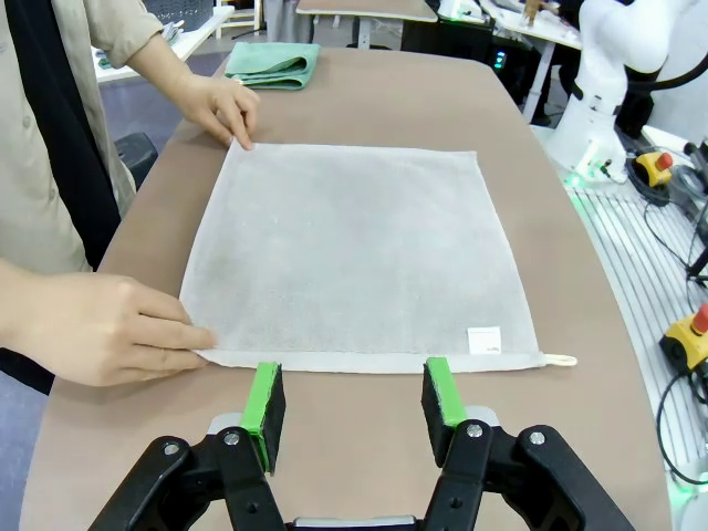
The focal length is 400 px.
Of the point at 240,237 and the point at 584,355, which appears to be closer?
the point at 584,355

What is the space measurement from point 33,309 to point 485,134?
2.084 feet

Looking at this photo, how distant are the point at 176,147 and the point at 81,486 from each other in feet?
1.555

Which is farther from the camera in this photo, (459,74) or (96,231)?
(459,74)

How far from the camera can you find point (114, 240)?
16.63 inches

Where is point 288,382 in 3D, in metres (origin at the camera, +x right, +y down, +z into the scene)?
(-0.055, 0.093, 0.330)

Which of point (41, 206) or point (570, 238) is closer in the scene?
point (41, 206)

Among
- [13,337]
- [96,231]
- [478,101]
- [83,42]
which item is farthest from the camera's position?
[478,101]

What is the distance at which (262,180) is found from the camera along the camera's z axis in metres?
0.494

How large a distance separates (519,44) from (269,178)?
1852 millimetres

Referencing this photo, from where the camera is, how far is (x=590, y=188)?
761 mm

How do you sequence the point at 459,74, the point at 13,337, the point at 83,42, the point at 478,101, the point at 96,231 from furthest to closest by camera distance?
the point at 459,74
the point at 478,101
the point at 96,231
the point at 83,42
the point at 13,337

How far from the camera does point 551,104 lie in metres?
2.413

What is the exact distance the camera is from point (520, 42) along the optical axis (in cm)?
170.1

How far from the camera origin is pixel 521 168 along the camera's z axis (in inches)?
21.63

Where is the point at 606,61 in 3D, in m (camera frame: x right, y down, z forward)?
(0.508, -0.422, 0.607)

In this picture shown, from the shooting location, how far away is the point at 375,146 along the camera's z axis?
0.555 metres

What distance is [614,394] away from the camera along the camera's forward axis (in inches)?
12.91

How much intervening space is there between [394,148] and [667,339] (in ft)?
1.783

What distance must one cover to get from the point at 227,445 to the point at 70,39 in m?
0.484

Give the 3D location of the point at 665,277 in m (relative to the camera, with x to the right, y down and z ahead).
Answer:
(0.621, 0.008, 0.626)

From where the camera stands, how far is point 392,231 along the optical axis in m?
0.449

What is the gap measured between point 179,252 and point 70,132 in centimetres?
19.7
